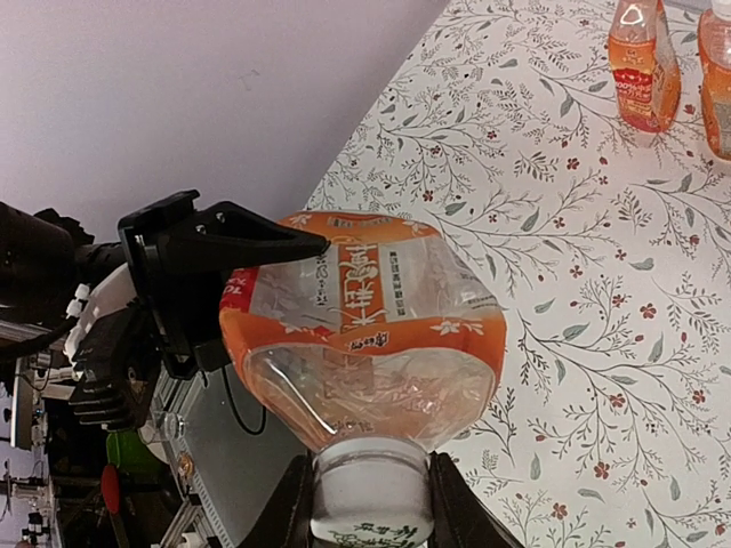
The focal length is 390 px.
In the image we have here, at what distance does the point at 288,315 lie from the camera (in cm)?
15.0

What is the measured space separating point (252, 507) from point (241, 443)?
0.405 ft

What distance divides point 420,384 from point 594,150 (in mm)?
423

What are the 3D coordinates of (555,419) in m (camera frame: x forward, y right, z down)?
(0.358, 0.198, 0.155)

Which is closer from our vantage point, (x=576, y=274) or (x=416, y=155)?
(x=576, y=274)

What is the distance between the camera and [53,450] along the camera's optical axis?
2.379m

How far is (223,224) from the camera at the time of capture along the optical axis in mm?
199

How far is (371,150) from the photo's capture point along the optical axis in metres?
0.643

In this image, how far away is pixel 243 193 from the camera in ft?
2.237

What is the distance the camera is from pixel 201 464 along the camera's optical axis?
2.352 ft

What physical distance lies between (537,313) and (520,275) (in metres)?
0.049

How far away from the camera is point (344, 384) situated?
120 mm

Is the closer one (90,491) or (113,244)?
(113,244)

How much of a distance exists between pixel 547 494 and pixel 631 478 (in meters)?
0.091

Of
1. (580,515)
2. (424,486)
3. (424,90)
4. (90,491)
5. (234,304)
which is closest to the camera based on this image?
(424,486)

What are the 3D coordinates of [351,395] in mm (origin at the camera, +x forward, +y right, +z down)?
(116, -5, 38)

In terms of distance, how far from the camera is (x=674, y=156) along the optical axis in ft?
1.099
